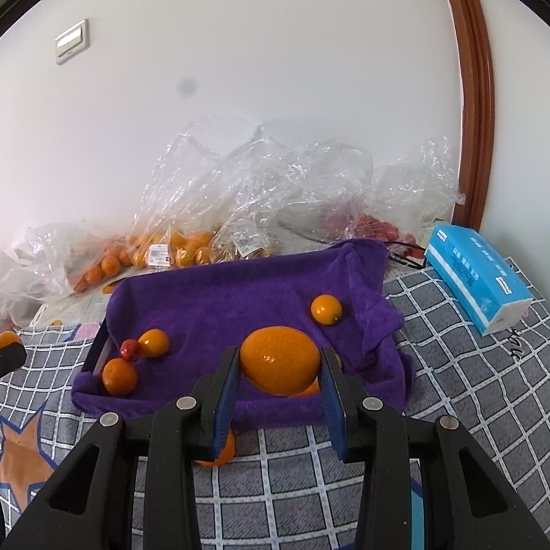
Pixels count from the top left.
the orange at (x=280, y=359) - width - 3.4 cm
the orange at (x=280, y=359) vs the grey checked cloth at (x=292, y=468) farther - The grey checked cloth
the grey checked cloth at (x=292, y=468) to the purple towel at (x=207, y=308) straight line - 22.0 cm
